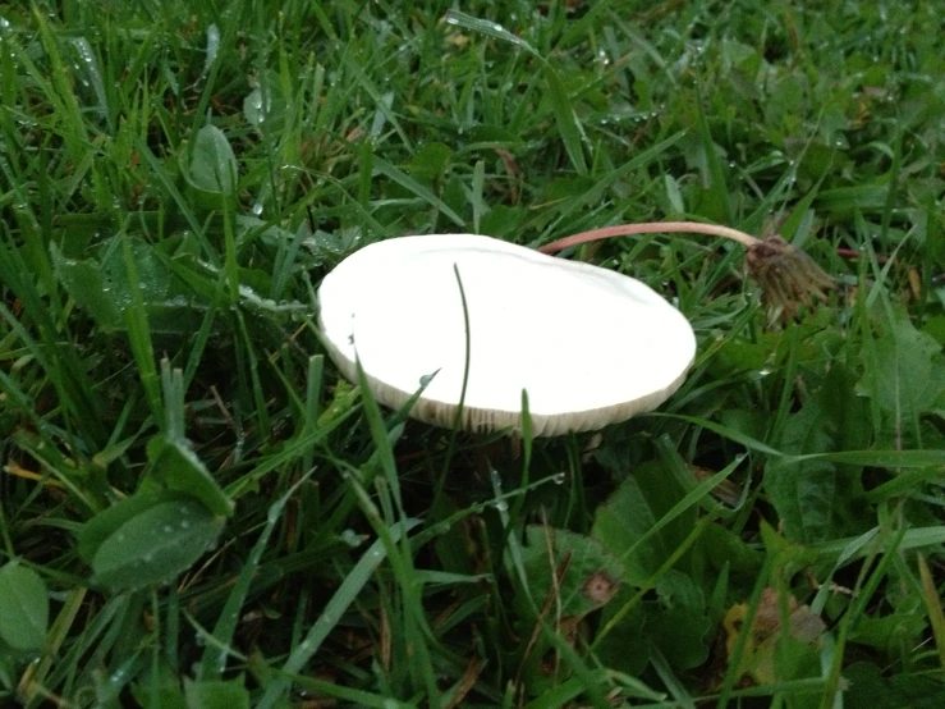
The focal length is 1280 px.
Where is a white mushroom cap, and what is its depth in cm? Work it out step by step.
Location: (510, 334)
Endpoints: (321, 306), (689, 362)
Size in pixels = √((689 − 321)² + (362 − 306)²) = 372 px
Real size ≈ 7.8 cm
Depth = focal length × real size / size in pixels = 1280 × 7.8 / 372 = 26.8 cm
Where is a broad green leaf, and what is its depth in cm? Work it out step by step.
Location: (820, 479)
Endpoints: (806, 543), (839, 366)
Size in pixels = √((839 − 806)² + (543 − 366)²) = 180 px
Real size ≈ 3.9 cm
Depth = focal length × real size / size in pixels = 1280 × 3.9 / 180 = 27.7 cm
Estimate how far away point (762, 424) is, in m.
0.291
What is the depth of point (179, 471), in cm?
23.1
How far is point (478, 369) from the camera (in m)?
0.255
